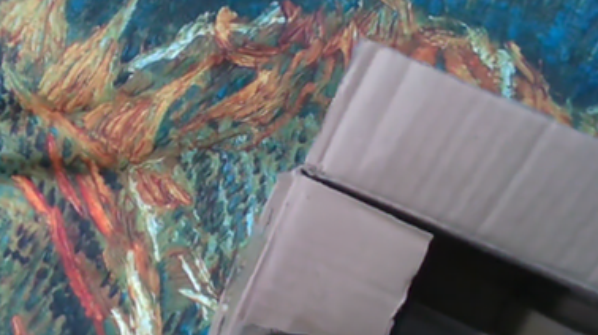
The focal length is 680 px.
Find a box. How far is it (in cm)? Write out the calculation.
Location: (434, 147)
Edges: (505, 255), (560, 126)
Apparent span = sqrt((560 - 505)^2 + (255 - 126)^2) = 140 px
Physical span: about 5.2 cm
Distance = focal length * physical span / apparent span = 680 * 5.2 / 140 = 25.3 cm
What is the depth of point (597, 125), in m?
0.39
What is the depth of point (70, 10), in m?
0.42
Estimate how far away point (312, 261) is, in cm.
25.8
